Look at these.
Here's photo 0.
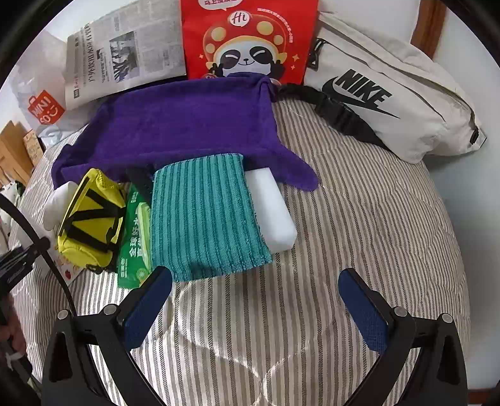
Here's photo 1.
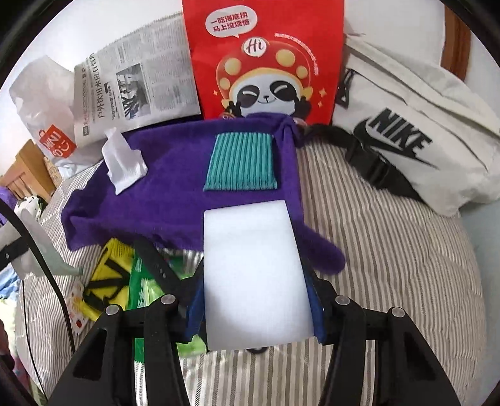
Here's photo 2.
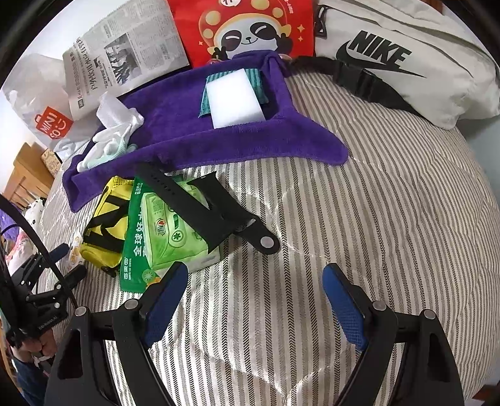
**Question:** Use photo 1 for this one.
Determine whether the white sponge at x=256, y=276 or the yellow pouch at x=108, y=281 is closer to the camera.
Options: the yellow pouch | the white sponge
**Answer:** the white sponge

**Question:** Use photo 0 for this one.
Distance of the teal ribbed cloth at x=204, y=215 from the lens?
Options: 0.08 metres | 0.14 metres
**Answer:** 0.14 metres

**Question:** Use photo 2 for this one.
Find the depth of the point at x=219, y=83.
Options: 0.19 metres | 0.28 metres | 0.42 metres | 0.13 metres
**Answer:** 0.19 metres

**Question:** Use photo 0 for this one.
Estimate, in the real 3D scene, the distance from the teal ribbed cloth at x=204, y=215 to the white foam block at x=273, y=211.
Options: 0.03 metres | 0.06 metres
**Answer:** 0.06 metres

